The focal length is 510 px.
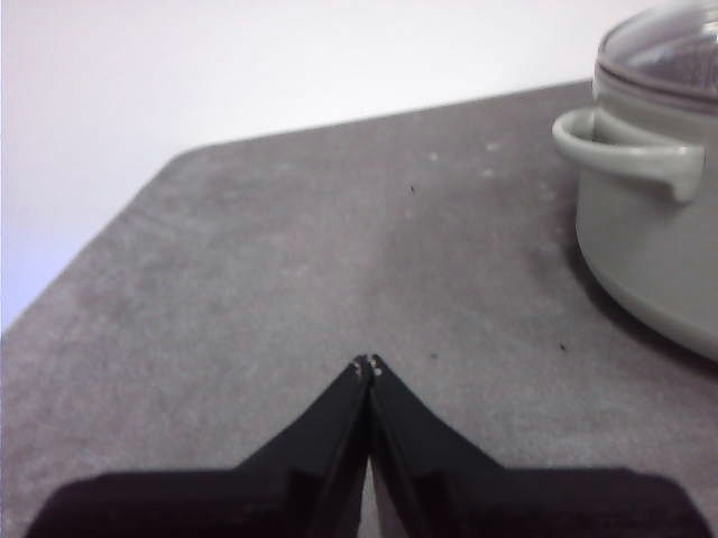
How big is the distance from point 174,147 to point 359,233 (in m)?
0.462

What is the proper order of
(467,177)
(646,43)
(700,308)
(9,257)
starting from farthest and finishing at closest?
(9,257) > (467,177) > (646,43) > (700,308)

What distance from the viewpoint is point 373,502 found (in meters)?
0.237

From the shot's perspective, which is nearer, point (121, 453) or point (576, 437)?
point (576, 437)

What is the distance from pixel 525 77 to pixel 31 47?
69.5 cm

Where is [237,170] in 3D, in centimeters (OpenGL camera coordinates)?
(-17.0, 12.9, -66.6)

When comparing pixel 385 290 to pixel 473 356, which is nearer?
pixel 473 356

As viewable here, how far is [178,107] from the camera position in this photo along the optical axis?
751mm

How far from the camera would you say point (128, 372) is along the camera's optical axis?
0.348 meters

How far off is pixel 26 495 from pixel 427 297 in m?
0.263

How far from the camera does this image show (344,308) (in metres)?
0.364

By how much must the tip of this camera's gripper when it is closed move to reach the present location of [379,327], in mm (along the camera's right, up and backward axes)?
(8, -12, -207)

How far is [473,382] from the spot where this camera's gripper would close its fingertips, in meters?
0.167

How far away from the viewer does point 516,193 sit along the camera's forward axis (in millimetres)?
466

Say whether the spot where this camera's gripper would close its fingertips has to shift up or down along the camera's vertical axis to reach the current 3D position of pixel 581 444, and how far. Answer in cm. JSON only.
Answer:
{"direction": "down", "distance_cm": 5.5}

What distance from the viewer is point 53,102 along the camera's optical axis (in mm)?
742

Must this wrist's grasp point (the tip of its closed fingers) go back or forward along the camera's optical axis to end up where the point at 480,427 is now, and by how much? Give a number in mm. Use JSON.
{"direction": "forward", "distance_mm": 126}

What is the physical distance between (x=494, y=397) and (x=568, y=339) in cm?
6.3

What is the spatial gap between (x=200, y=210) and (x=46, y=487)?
34.8 cm

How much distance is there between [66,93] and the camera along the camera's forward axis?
2.416ft

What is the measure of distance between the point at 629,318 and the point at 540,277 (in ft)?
0.218

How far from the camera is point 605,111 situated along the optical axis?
0.255 metres

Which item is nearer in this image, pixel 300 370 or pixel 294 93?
pixel 300 370

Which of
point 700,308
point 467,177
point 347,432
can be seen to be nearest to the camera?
point 347,432

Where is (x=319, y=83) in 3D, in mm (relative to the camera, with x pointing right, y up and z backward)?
(-70, 270, -740)

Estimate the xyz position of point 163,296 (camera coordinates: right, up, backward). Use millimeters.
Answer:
(-170, -22, -425)

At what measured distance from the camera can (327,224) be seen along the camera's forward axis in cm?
48.3
